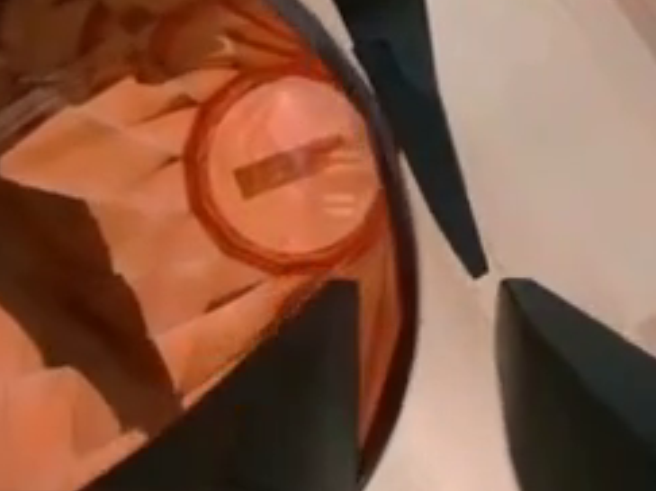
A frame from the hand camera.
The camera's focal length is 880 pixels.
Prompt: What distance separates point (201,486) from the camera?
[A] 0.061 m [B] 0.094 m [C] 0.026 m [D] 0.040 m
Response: [A] 0.061 m

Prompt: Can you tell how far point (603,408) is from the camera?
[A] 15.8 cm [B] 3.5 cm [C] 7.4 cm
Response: [C] 7.4 cm

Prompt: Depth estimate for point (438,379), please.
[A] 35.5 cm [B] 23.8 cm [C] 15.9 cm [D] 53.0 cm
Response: [A] 35.5 cm

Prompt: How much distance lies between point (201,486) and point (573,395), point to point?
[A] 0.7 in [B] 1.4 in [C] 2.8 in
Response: [B] 1.4 in

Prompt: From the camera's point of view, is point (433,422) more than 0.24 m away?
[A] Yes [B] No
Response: [A] Yes

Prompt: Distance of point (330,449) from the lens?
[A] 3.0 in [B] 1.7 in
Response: [A] 3.0 in

